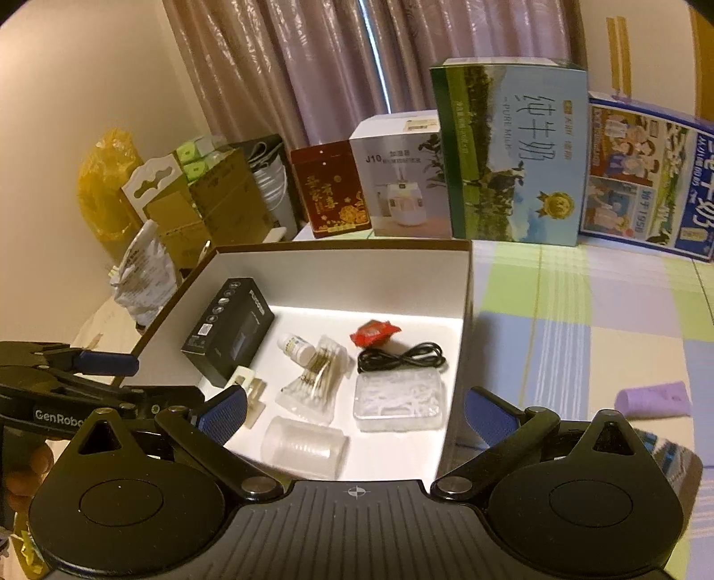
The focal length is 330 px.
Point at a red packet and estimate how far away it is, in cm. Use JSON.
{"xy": [372, 332], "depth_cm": 35.6}
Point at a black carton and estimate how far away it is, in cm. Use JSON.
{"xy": [230, 329], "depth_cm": 38.4}
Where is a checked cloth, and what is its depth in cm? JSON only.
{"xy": [580, 312], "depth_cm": 34.8}
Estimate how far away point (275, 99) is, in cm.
127.3
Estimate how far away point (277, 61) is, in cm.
114.6
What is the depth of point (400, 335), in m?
0.40
